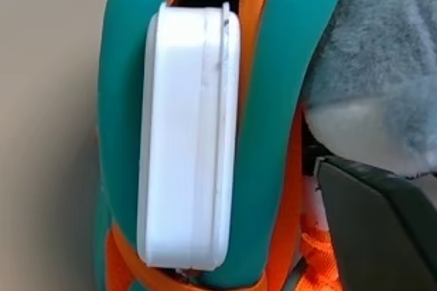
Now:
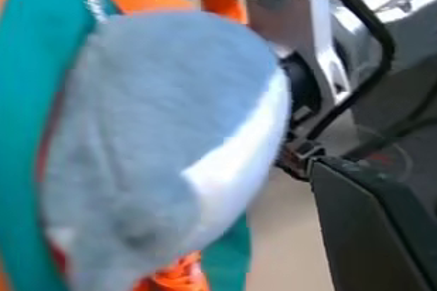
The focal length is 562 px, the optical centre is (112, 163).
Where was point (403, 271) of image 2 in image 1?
on the gripper
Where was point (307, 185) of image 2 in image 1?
out of view
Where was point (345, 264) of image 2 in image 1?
on the gripper
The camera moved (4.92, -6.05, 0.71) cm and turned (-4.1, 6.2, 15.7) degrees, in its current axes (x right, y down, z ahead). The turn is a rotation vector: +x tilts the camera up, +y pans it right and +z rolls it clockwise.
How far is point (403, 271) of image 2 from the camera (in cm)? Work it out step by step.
In image 1: it moves with the camera, so can't triangulate
Depth ≈ 8.6 cm
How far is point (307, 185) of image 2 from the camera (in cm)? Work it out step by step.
In image 1: out of view, so can't triangulate
Depth ≈ 43.1 cm
